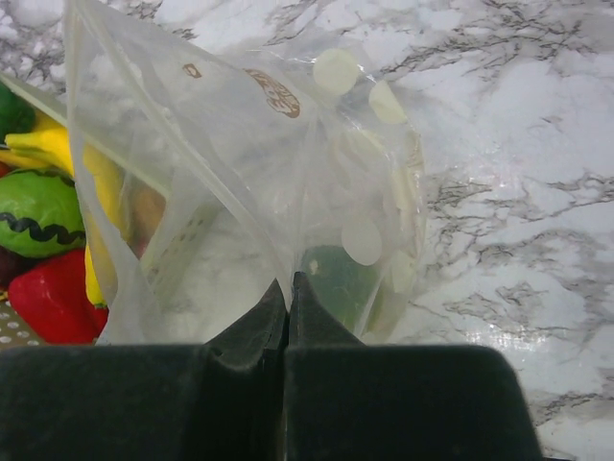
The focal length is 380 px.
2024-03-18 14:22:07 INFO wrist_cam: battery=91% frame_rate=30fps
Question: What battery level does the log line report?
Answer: 91%

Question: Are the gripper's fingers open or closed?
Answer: Closed, or nearly so

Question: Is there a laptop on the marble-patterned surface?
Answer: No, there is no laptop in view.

Question: Camera-to-spot at pixel (500,117) range in centimeters? Leave out the unit.
Answer: 29.4

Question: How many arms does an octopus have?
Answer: An octopus has eight arms.

Question: Give the depth of the striped green fruit at (37,216) relative to the camera. Use centimeters. Leave out the unit.
Answer: 31.7

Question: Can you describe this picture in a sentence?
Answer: A dark robot gripper is at a clear plastic bag on a white marble-patterned surface, with colourful toy-like fruit and vegetables in a basket on the left.

Question: depth check: the spot at pixel (413,399) vs the spot at pixel (508,252), which is farther
Answer: spot at pixel (508,252)

